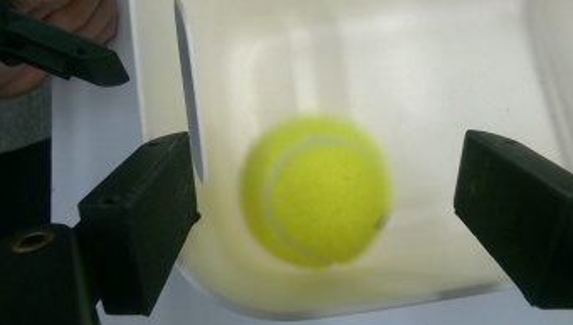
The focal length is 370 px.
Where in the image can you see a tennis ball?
(316, 189)

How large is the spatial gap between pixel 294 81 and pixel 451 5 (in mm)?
132

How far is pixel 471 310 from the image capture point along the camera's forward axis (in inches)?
8.95

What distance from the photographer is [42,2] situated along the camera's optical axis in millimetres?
196

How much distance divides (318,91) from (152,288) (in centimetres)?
20.7

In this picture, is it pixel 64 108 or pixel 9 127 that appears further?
pixel 9 127

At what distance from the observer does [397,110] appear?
258mm

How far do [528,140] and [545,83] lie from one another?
46 mm

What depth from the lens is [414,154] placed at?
9.84 inches

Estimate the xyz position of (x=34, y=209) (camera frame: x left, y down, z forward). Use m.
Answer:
(0.240, 0.045, 0.355)

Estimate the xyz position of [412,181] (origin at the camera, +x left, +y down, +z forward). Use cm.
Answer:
(-8.6, 1.3, 24.6)

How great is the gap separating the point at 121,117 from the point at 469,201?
0.24m

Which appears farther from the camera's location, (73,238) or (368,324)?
(368,324)

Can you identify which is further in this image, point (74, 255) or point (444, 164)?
point (444, 164)

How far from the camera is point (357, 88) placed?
0.26m

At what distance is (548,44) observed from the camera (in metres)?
0.26

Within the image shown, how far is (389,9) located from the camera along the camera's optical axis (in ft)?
0.88

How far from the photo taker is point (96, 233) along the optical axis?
69mm
